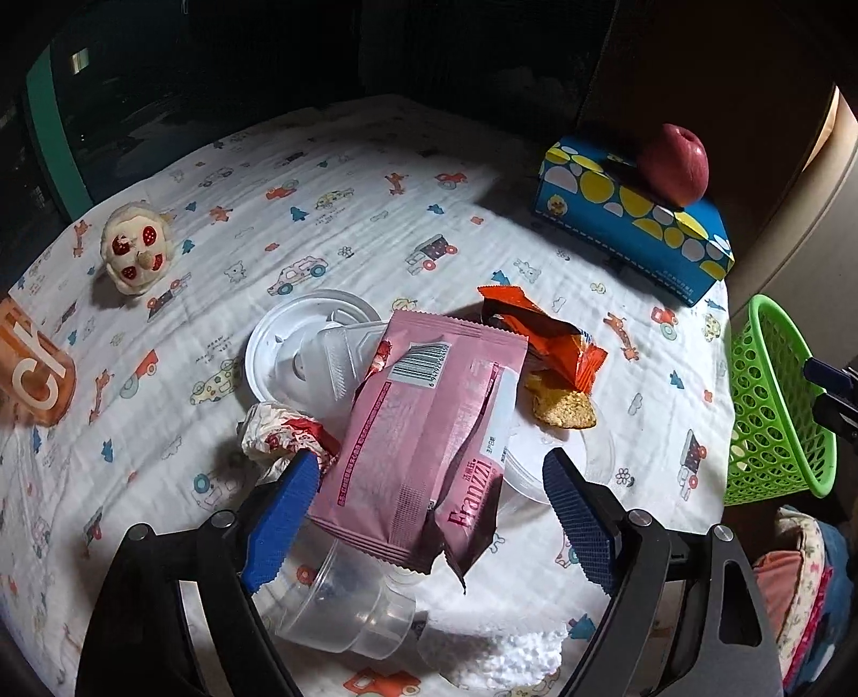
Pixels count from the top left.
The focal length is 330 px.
In the picture, is the orange snack bag at pixel 558,342 further left or further right than the pink snack wrapper?
right
Hey, can you tell me if the pink snack wrapper is narrower than 10 centimeters?
yes
With respect to the camera, is the red apple moved farther or closer when it's brought to the pink snack wrapper?
closer
Considering only the vertical axis of the image, is the pink snack wrapper down or up from the blue tissue box at pixel 680,247?
down
In camera-relative terms, what left/right, up/down and forward/back movement carries the red apple at pixel 671,163 to the position of the orange snack bag at pixel 558,342? In centimetres, please.
left 14.6 / down 17.1 / back 1.2
